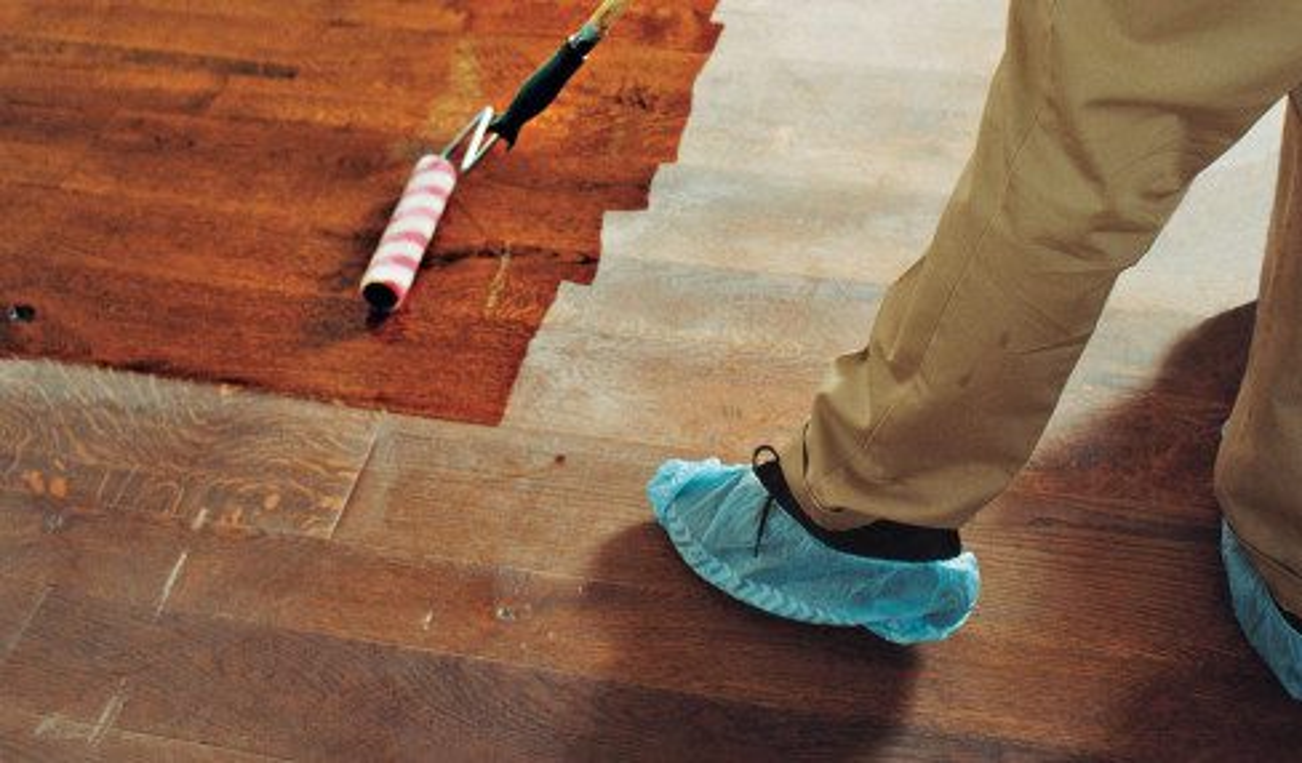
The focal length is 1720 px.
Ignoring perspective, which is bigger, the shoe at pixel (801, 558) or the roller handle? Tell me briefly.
The shoe.

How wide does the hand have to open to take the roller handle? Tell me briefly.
Close to 0.1 ft.

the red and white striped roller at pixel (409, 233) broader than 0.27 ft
No.

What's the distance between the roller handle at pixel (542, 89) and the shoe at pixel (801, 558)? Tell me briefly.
roughly 1.9 ft

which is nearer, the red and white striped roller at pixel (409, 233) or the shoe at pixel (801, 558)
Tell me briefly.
I'd say the shoe.

